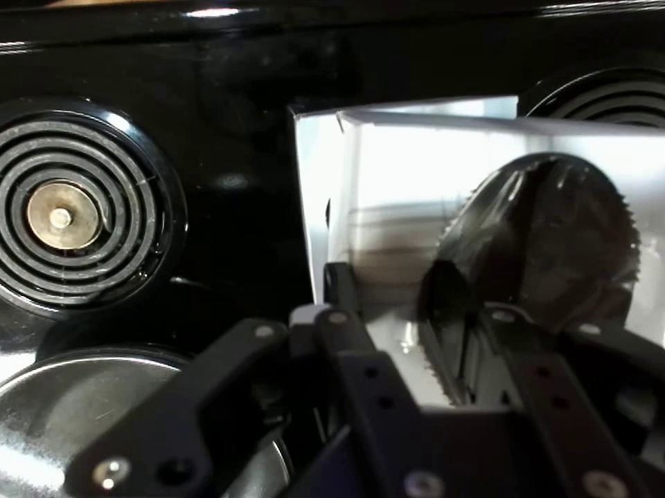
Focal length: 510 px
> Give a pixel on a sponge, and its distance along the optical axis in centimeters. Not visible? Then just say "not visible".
not visible
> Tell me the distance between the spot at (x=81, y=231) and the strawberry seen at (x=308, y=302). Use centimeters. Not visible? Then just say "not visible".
not visible
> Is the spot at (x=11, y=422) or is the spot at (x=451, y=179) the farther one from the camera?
the spot at (x=11, y=422)
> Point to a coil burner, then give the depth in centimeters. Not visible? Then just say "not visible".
(x=64, y=214), 38 cm
